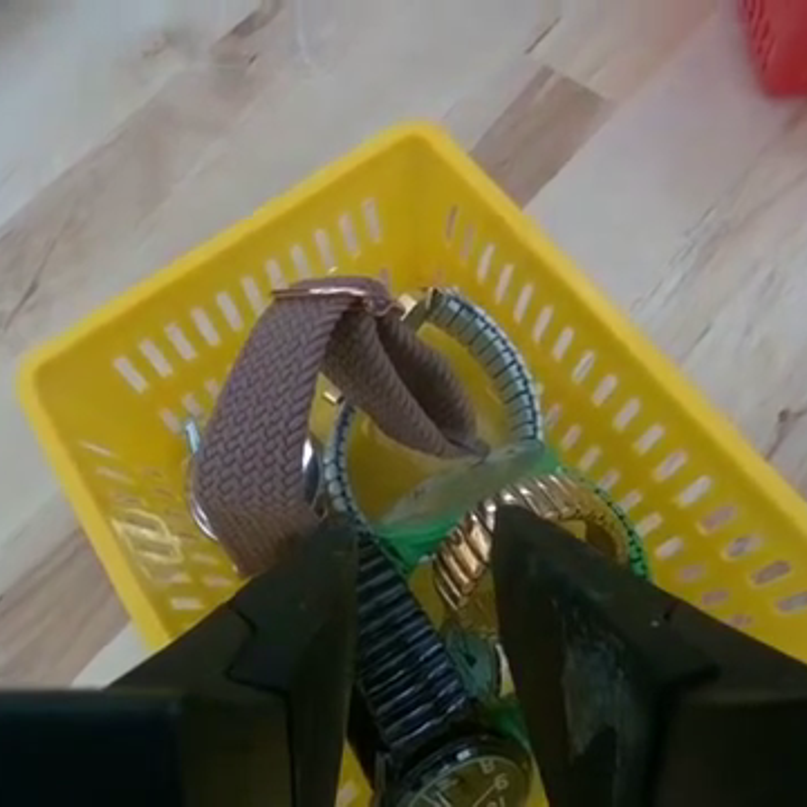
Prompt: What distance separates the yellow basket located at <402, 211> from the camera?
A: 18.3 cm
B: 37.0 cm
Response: A

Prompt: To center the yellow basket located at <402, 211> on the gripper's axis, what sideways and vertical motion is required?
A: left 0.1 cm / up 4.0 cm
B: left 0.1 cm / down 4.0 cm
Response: A

